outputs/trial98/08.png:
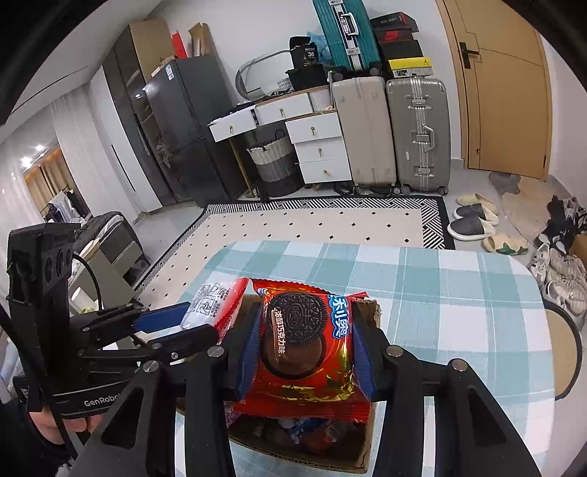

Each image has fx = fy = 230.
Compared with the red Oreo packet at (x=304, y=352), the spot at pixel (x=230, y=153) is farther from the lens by 166.9 cm.
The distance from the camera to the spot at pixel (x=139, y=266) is 155.7 cm.
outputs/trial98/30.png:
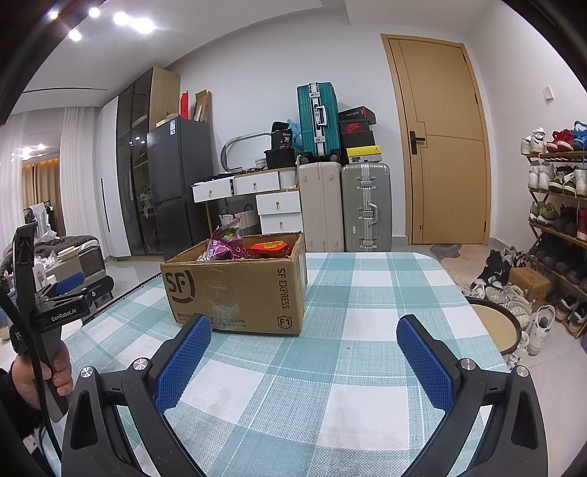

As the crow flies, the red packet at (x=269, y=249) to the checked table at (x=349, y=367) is 20.1 cm.
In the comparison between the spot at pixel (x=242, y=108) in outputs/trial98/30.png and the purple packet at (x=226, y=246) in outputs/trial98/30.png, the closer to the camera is the purple packet at (x=226, y=246) in outputs/trial98/30.png.
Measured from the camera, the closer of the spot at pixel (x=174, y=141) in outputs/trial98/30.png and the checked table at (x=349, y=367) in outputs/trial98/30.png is the checked table at (x=349, y=367) in outputs/trial98/30.png.
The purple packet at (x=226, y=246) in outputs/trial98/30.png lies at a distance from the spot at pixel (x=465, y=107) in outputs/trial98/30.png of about 245.7 cm.
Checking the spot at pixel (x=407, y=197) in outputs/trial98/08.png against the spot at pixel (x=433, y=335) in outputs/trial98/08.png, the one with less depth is the spot at pixel (x=433, y=335) in outputs/trial98/08.png.
